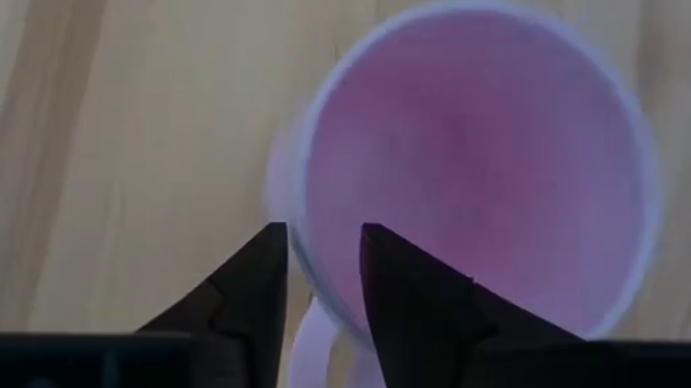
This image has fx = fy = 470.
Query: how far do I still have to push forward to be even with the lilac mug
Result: Approximately 22 millimetres
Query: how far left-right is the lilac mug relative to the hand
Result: Right by 63 millimetres
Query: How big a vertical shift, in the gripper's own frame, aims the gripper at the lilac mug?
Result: Up by 2 millimetres
